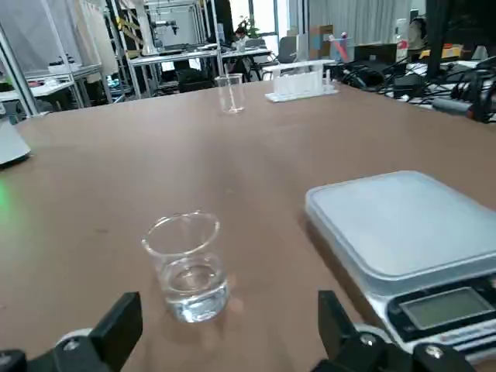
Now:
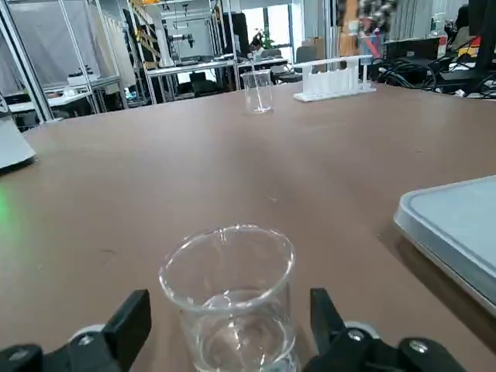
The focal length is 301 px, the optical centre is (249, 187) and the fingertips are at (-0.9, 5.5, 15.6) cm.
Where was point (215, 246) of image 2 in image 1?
[180, 225]
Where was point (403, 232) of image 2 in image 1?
[307, 217]
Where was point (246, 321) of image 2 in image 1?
[198, 273]
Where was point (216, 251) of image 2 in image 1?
[181, 228]
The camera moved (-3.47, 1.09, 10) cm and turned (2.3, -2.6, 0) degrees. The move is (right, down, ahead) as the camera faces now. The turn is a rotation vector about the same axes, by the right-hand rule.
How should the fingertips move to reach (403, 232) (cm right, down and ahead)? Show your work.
Match in image 1: (307, 217)
Lens distortion: small
With the camera's turn undone = (307, 217) rotated by (-2.3, 2.6, 0) degrees = (322, 230)
Shift in x = 322 − 403 = -81 px
Pixels from centre = 322 − 249 = 73 px
Depth = (focal length × move right − pixels from centre × move ahead) ÷ shift = (301 × (-3.47) − 73 × 10) ÷ (-81) = (-1044.47 − 730) ÷ (-81) = -1774.47 ÷ (-81) = 21.9 cm
Right of the camera = (x − centre x) × depth ÷ focal length = (403 − 249) × 21.9 ÷ 301 = 11.2 cm
Down from the camera = (y − centre y) × depth ÷ focal length = (232 − 187) × 21.9 ÷ 301 = 3.3 cm
Offset = (right, down, depth) − fingertips = (11.2, 3.3, 21.9) − (-0.9, 5.5, 15.6) = (12.1, -2.2, 6.3) cm
Between the fingers? no
